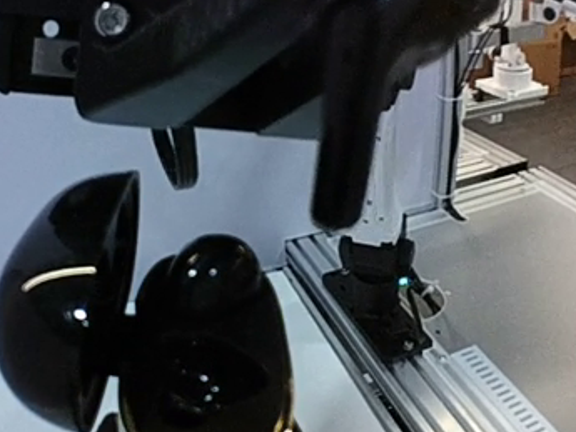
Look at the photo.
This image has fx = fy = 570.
- point (540,190) to point (458,107) straight line (mm): 274
- point (214,392) to point (546,77) straight line (mm): 4355
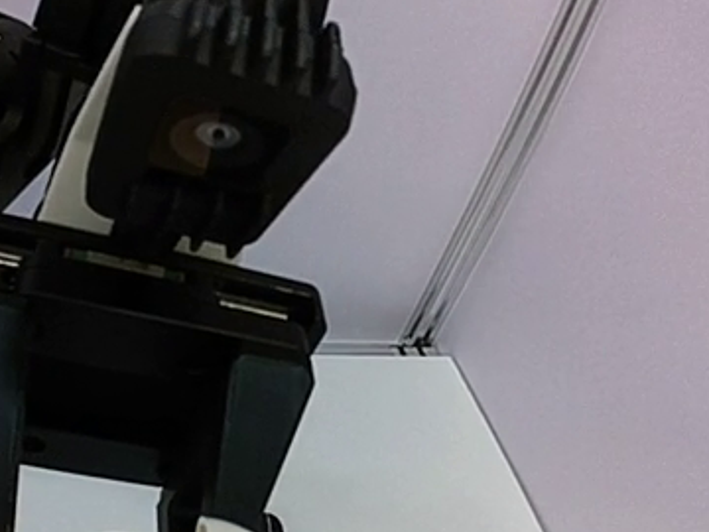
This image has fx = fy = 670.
- point (85,46) to point (50,241) straight line (mm): 82
- point (75,525) to point (260,152) straight line (mm): 504
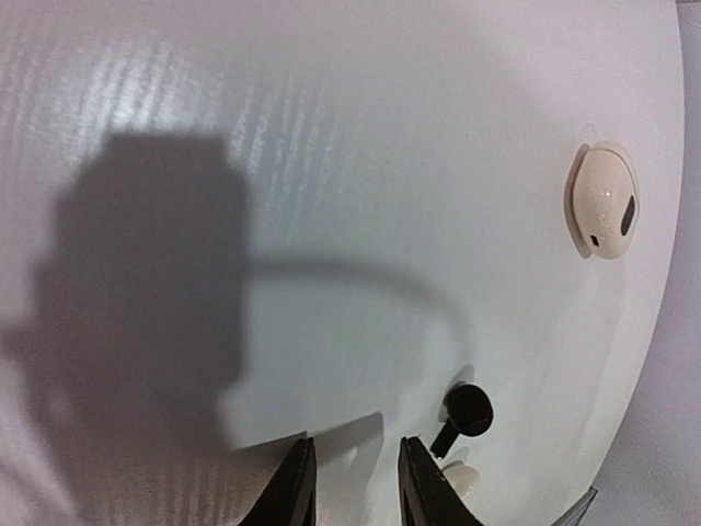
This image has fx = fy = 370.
- point (220,434) to point (439,323) straight line (mm): 71
- point (632,146) to point (286,401) straight line (mm): 245
